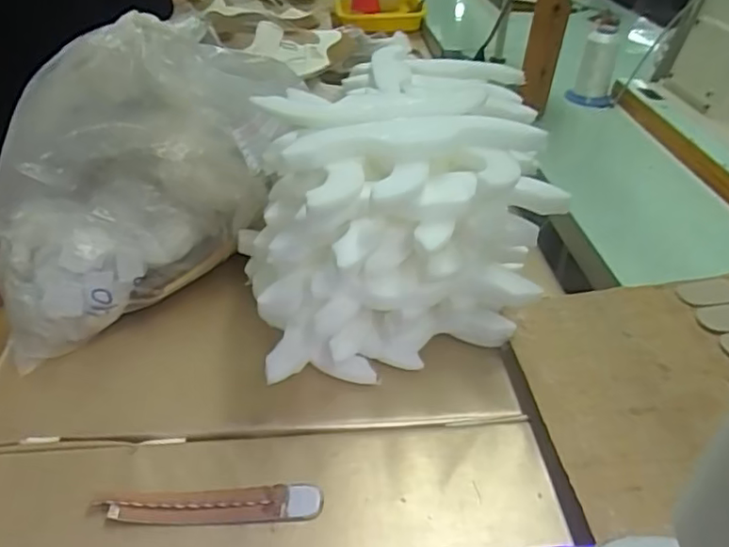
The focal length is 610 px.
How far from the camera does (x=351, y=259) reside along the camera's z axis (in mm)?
425

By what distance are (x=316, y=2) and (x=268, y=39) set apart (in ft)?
1.799

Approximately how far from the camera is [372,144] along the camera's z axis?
1.539 feet

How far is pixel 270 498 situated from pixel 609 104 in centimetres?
77.7

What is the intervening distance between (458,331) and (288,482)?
7.90 inches

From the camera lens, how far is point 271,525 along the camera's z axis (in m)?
0.401

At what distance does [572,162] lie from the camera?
103.3cm

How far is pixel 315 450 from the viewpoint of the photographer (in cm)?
44.6

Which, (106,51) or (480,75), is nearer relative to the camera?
(106,51)

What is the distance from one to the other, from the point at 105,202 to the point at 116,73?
0.110 metres

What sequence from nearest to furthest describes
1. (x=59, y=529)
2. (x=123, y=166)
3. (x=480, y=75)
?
1. (x=59, y=529)
2. (x=123, y=166)
3. (x=480, y=75)

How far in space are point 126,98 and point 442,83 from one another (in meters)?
0.391

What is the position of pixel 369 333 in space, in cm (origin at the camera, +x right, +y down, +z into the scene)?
(0.4, 4.9, 49.6)

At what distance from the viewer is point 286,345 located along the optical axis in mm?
473

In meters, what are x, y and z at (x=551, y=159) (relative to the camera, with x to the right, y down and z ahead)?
(0.314, -0.192, 1.034)

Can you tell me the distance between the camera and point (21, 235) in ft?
1.629

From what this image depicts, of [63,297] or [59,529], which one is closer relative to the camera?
[59,529]

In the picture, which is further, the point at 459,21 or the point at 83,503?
the point at 459,21

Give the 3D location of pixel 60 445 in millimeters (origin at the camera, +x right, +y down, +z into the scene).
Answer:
(-223, 127, 445)

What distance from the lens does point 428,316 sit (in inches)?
19.57

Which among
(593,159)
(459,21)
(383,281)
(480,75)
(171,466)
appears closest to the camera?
(171,466)

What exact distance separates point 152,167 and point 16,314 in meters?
0.166

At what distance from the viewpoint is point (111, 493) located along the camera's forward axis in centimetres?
41.0
